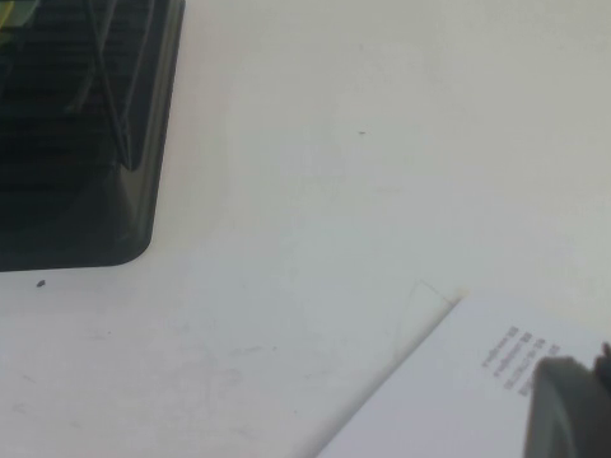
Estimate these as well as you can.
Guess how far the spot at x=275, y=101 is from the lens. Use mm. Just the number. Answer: 443
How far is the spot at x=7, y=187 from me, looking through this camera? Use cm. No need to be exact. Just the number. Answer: 34
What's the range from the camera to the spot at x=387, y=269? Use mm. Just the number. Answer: 335
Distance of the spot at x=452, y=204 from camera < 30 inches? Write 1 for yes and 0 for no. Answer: 1
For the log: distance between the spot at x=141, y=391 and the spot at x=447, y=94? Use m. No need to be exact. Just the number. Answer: 0.26
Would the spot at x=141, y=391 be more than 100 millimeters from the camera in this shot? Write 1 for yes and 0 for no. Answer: 1
